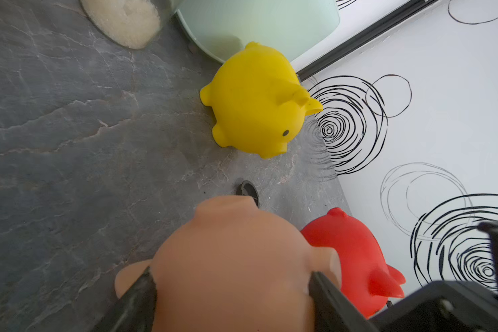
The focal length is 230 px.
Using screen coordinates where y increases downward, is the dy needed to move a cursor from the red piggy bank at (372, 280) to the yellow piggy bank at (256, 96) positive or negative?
negative
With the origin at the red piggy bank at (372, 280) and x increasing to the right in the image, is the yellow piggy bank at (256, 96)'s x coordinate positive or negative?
negative
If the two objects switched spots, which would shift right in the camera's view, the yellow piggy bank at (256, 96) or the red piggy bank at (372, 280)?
the yellow piggy bank
